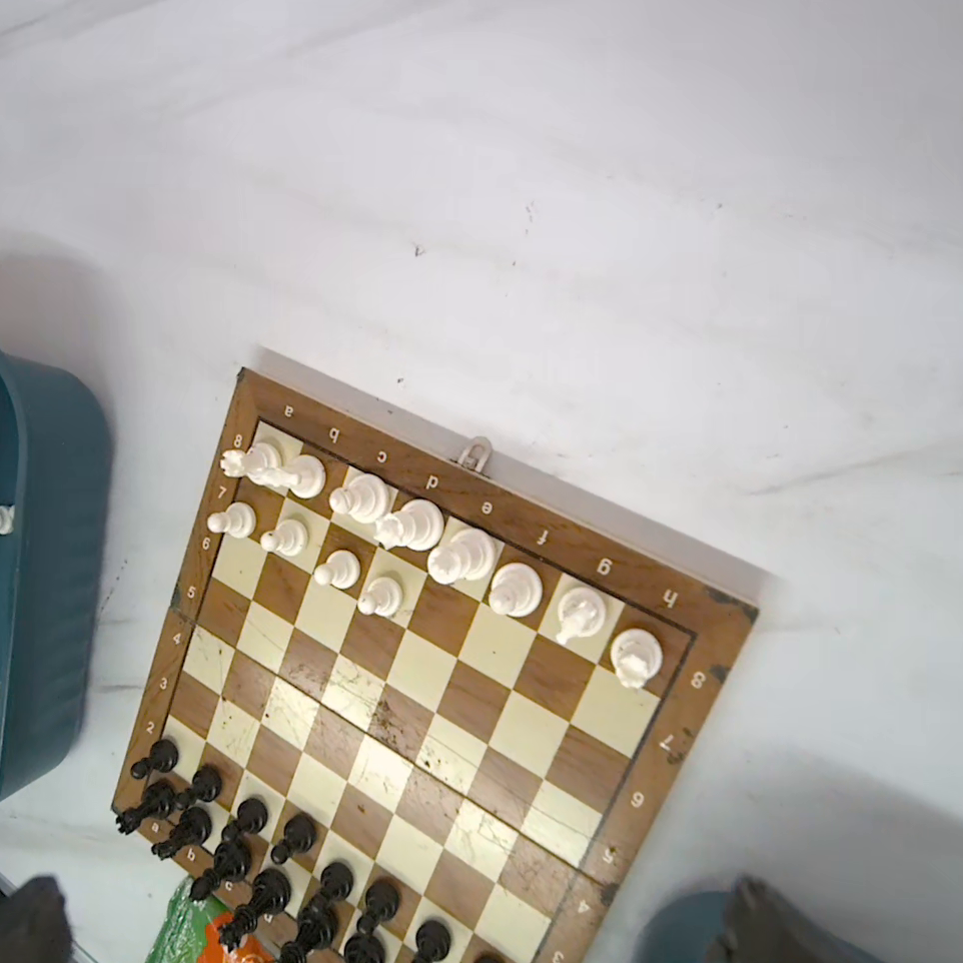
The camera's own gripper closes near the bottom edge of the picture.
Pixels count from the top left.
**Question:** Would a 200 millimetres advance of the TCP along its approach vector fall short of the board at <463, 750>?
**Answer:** no

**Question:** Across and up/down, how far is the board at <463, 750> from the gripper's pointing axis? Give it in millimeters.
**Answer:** 33 millimetres to the right, 120 millimetres down

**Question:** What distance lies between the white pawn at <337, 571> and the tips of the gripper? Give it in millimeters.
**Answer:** 205 millimetres

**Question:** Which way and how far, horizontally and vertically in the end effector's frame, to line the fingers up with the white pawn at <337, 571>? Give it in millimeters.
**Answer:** 21 millimetres to the left, 59 millimetres down

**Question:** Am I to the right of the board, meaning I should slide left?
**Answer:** no

